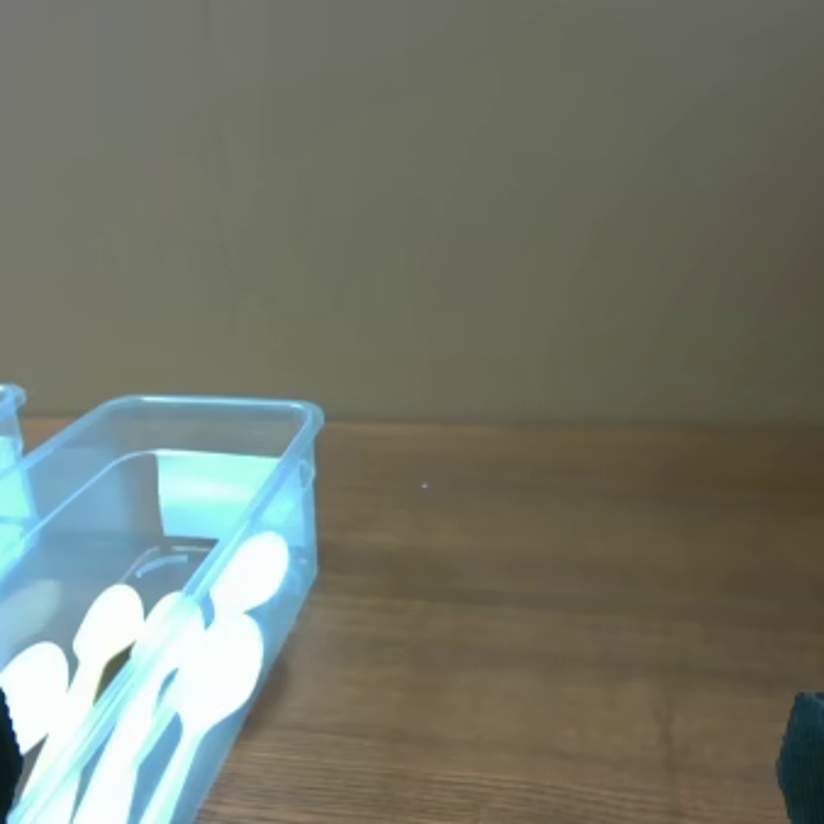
1. Where does the white spoon at column 213, row 691 sit laterally compared with the fingertips? Use a full sentence.
Lining my fingers up with the white spoon at column 213, row 691 takes a sideways move of 75 millimetres to the left.
2. How much more forward travel do the fingers need to be level with the white spoon at column 213, row 691? Use a full sentence.
In the gripper's forward direction, the gap from the tips to the white spoon at column 213, row 691 measures 174 millimetres.
